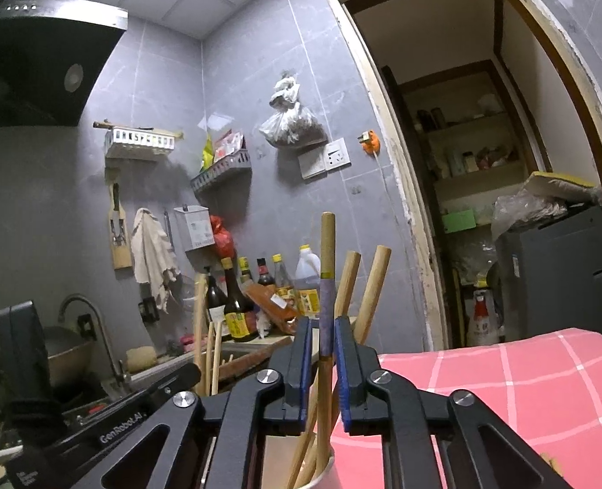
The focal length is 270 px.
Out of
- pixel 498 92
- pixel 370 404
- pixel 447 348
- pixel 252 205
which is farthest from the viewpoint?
pixel 498 92

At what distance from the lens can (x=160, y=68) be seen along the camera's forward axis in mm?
956

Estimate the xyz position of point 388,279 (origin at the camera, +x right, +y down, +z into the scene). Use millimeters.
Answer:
(255, 103, 756)

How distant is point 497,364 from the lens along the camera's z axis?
0.913 ft

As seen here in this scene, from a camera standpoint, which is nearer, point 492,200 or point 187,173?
point 187,173

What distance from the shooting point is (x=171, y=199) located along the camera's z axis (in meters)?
0.950

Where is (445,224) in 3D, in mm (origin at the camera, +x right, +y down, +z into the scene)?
(981, -147, 1654)

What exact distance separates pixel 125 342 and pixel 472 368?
2.936 ft

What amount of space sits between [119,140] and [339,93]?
73.2 centimetres

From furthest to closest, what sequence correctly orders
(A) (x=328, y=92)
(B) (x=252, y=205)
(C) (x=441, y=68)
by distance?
1. (C) (x=441, y=68)
2. (B) (x=252, y=205)
3. (A) (x=328, y=92)

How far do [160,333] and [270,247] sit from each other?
0.502m

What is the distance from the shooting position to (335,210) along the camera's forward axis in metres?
0.828

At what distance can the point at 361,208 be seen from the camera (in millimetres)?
785

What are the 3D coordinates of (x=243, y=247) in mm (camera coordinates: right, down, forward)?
(-228, 10, 1057)

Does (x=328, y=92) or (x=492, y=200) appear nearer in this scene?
(x=328, y=92)

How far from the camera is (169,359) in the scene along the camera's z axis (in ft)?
2.392

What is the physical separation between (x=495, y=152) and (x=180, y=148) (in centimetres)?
199.7

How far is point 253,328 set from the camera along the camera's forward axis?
0.822 metres

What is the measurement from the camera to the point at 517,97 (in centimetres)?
121.0

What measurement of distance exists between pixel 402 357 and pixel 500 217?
0.957m

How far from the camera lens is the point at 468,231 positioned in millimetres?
1651

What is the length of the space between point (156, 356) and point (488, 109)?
2406mm
